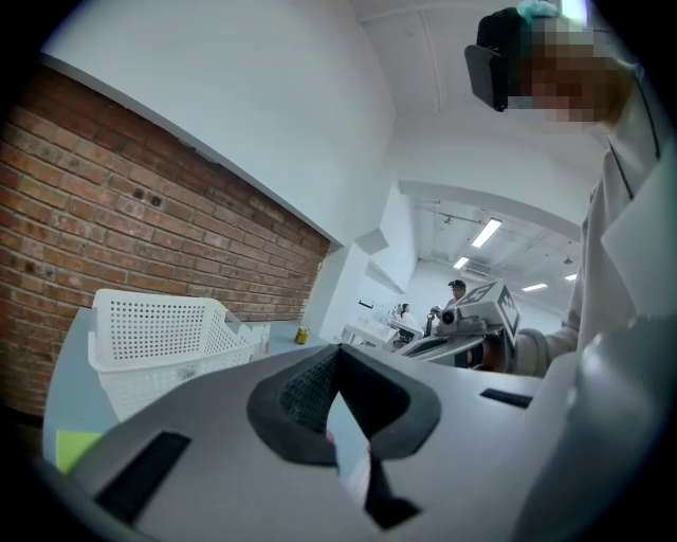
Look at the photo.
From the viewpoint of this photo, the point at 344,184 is 96.4 cm away.
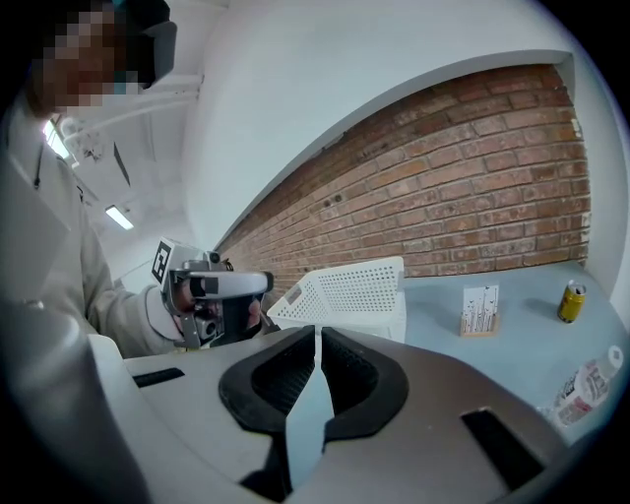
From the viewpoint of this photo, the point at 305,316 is 49.8 cm away.
